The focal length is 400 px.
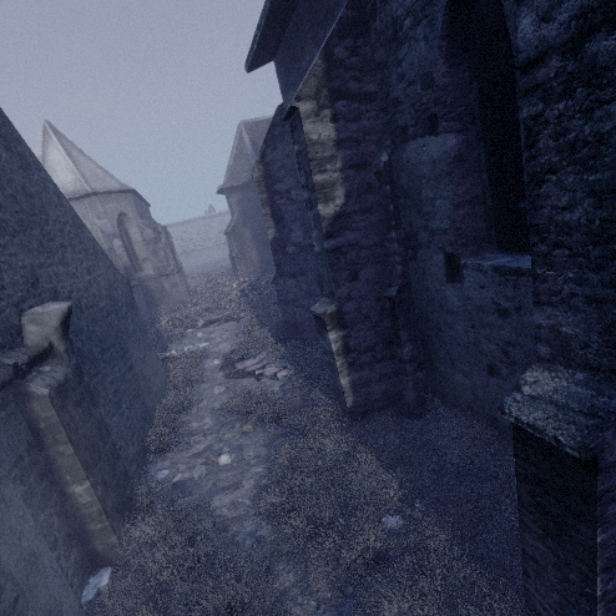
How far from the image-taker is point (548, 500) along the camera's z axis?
2.36 metres

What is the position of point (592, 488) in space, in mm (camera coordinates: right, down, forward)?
(1530, 967, 2006)

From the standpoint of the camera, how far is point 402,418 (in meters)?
6.63

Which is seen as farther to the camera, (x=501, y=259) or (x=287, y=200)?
(x=287, y=200)

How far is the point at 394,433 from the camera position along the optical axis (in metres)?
5.82

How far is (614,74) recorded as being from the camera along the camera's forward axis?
176cm

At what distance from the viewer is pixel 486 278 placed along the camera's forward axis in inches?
178

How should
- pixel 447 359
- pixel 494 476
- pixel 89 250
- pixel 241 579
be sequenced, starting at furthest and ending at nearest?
pixel 89 250
pixel 447 359
pixel 494 476
pixel 241 579

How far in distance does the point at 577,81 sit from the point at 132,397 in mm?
8188

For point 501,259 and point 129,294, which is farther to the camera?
point 129,294

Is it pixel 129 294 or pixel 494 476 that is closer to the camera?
pixel 494 476

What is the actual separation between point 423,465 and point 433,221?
320cm

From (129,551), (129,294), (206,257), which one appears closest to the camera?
(129,551)

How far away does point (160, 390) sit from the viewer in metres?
9.88

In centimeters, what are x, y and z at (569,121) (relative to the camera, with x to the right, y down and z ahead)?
(130, -91, 200)

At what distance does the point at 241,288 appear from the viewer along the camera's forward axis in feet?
86.8

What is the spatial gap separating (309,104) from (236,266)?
27.4 meters

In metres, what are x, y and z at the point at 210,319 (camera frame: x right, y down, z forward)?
(-4.57, 0.62, 19.05)

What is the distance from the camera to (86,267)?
778 cm

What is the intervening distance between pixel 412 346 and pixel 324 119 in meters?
3.56

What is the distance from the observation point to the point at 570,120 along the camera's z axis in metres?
1.99

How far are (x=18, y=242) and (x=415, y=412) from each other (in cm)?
627

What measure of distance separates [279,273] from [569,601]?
31.0ft
